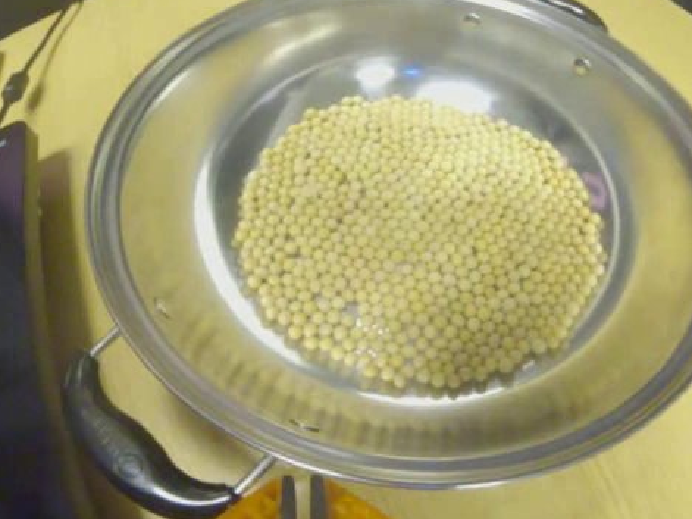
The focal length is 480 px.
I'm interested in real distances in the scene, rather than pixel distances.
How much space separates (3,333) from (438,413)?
0.633ft

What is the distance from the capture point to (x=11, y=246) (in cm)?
18.7

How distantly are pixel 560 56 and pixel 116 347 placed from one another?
0.30 meters

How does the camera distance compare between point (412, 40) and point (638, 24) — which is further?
point (638, 24)

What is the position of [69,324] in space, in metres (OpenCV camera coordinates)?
(-0.152, 0.039, 0.225)

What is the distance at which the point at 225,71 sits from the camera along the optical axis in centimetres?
22.7

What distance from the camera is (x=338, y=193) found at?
24.0 cm

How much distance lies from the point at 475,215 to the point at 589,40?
13.5cm

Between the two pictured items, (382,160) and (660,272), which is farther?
(382,160)

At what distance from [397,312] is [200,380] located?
9.8 cm

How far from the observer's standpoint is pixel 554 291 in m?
0.21

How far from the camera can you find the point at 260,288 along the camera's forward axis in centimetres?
21.7

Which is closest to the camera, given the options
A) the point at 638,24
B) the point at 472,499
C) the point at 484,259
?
the point at 472,499

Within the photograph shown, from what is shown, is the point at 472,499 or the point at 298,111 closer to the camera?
the point at 472,499

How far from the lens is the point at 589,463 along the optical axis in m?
0.18

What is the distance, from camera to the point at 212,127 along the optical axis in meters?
0.23

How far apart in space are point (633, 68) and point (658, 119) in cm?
3.4

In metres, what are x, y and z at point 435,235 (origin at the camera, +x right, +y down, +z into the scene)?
(0.044, -0.013, 0.228)

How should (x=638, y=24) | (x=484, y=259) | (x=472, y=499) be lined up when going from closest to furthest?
(x=472, y=499) < (x=484, y=259) < (x=638, y=24)

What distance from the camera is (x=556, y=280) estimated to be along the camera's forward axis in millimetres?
211

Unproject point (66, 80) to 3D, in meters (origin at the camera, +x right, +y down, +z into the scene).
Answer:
(-0.244, -0.190, 0.341)

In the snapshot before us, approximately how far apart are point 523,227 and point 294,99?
0.15 m

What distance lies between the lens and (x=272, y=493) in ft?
0.40
